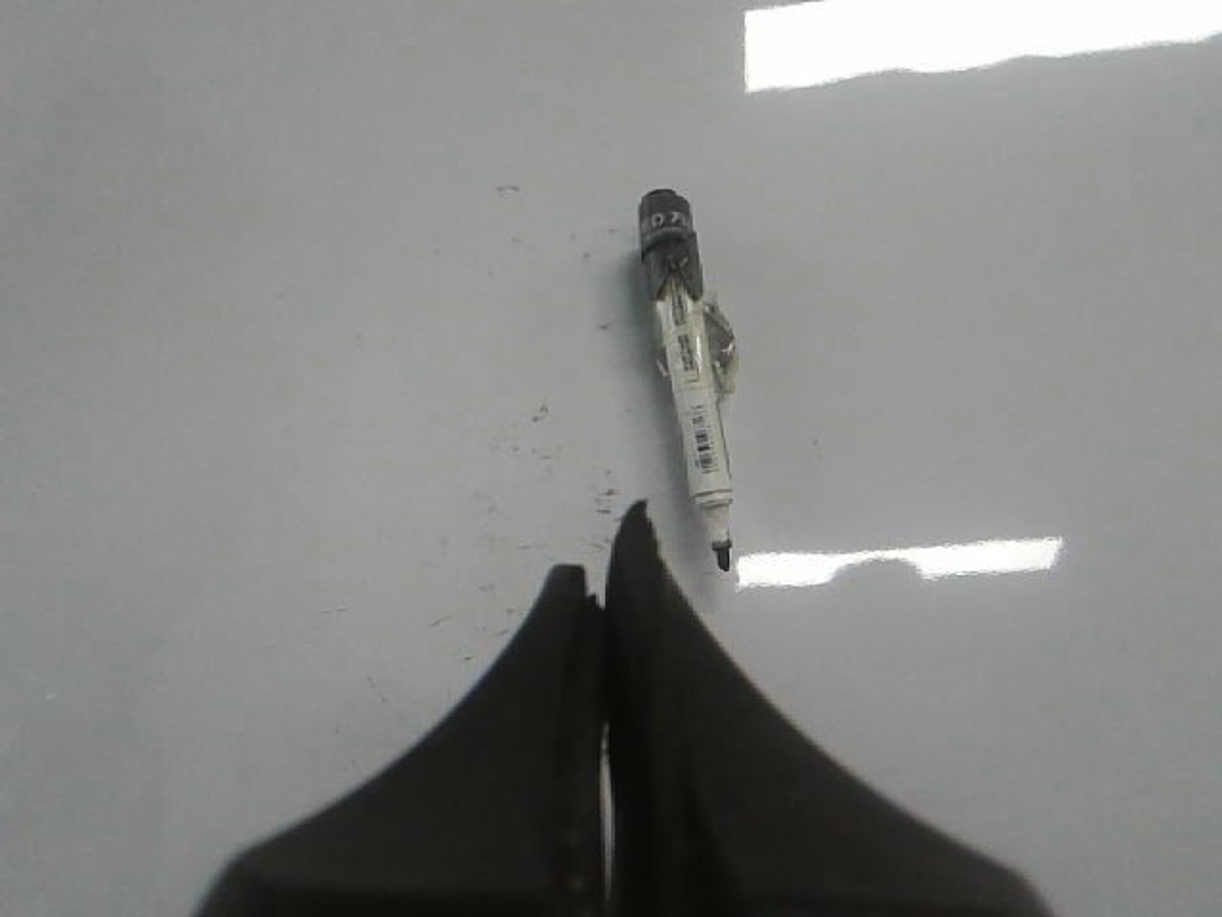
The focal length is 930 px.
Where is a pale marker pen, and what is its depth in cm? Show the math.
Location: (697, 367)
Endpoints: (669, 190), (729, 550)
Size in pixels = sqrt((729 - 669)**2 + (550 - 190)**2) = 365 px
Physical size ~ 12.9 cm
Depth = focal length * physical size / size in pixels = 930 * 12.9 / 365 = 32.9 cm
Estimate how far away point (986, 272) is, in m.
0.347
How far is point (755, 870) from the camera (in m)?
0.058
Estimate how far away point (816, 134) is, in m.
0.363
